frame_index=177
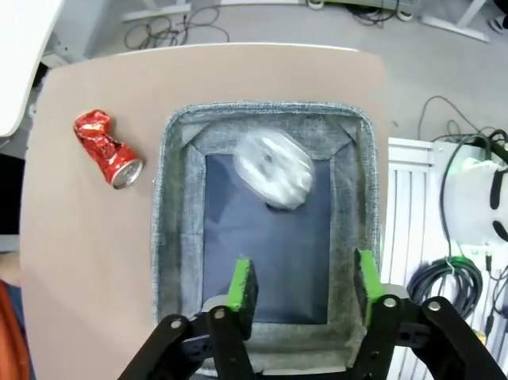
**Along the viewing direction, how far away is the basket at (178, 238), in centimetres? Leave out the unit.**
33.6

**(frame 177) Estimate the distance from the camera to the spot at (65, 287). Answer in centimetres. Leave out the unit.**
37.2

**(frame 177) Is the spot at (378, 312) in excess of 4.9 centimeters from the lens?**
yes

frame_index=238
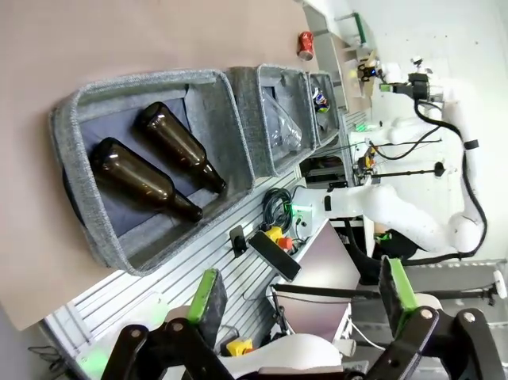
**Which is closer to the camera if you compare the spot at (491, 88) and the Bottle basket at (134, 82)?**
Bottle basket at (134, 82)

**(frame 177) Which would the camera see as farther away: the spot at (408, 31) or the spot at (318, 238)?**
spot at (408, 31)

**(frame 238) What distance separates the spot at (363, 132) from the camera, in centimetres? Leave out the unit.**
222.0

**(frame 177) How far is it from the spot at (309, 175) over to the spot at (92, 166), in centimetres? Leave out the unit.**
31.3

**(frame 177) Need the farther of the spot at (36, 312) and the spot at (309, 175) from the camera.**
spot at (36, 312)

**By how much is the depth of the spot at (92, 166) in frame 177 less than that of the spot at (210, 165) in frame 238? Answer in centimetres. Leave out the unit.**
9.8

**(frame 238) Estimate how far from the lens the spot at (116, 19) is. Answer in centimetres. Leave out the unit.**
35.4

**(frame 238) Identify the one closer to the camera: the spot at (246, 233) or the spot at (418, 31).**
spot at (246, 233)

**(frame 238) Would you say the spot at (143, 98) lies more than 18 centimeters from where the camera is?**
yes

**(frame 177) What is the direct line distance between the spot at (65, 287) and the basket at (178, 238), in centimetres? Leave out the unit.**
23.1

